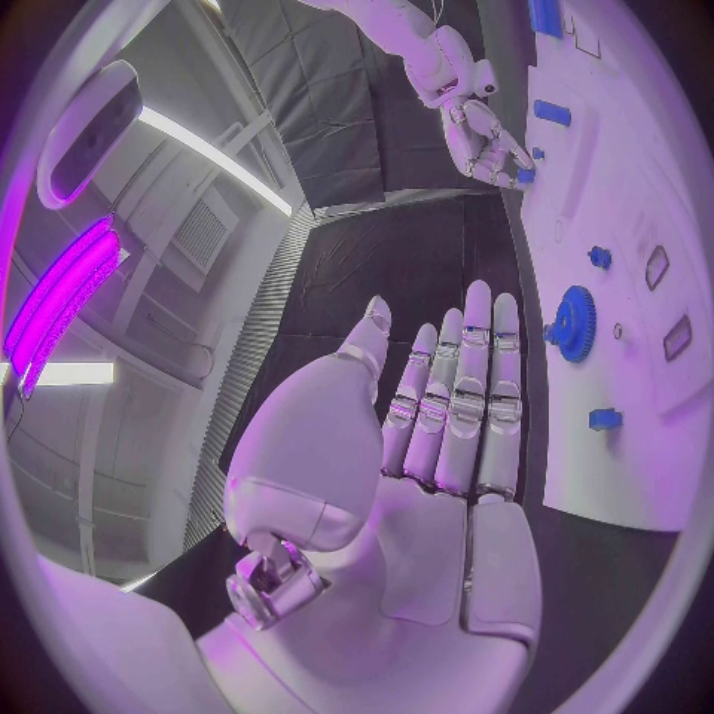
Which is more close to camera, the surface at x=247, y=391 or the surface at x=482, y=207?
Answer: the surface at x=482, y=207
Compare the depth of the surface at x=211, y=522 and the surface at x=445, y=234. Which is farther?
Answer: the surface at x=211, y=522
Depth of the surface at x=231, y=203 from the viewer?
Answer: 159.1 cm
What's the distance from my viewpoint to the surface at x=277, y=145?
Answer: 173.1 cm
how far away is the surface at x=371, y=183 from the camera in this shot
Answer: 106.6 cm
